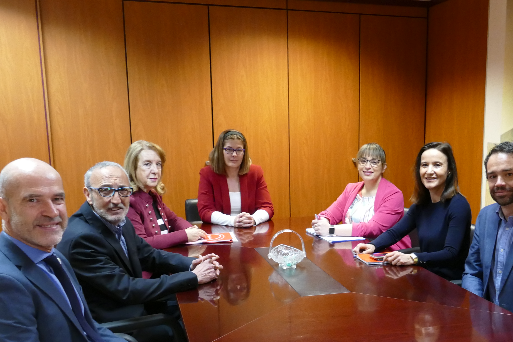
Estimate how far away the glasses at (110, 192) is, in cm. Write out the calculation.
Edges: (88, 188), (133, 188)
Real size ≈ 17.1 cm
Apparent size = 133 - 88 = 45 px
Focal length ≈ 590 px
Depth = focal length * real size / apparent size = 590 * 17.1 / 45 = 224.2 cm
